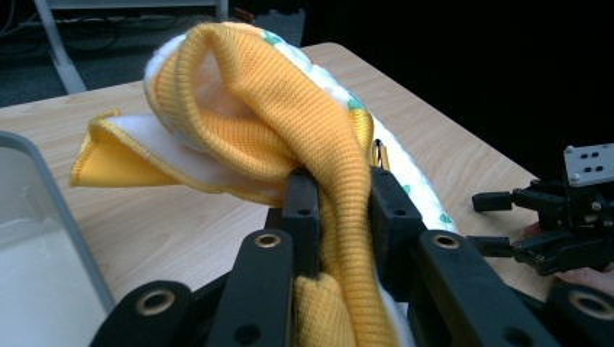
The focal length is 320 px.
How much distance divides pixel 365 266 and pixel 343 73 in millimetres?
506

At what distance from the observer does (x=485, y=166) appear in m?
0.448

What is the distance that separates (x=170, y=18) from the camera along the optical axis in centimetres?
184.7

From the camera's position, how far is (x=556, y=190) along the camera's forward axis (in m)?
0.325

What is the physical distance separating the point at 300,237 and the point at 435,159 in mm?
400

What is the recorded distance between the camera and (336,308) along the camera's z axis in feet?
0.237

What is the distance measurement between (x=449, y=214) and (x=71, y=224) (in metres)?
0.356

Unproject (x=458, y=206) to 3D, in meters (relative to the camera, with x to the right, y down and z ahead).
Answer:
(0.184, 0.039, 0.381)

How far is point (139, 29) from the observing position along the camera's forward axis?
66.73 inches

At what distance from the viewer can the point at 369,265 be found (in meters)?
0.081

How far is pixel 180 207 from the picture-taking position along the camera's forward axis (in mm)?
299

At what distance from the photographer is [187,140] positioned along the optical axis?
0.103 metres

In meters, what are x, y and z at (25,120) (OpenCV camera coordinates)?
(-0.297, -0.056, 0.329)

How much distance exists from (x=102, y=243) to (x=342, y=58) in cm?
48.2

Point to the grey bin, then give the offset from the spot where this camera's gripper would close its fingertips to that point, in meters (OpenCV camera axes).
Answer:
(29, 239), offset (-0.229, 0.044, 0.133)

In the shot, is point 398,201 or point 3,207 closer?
point 398,201

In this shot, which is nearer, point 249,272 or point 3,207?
point 249,272
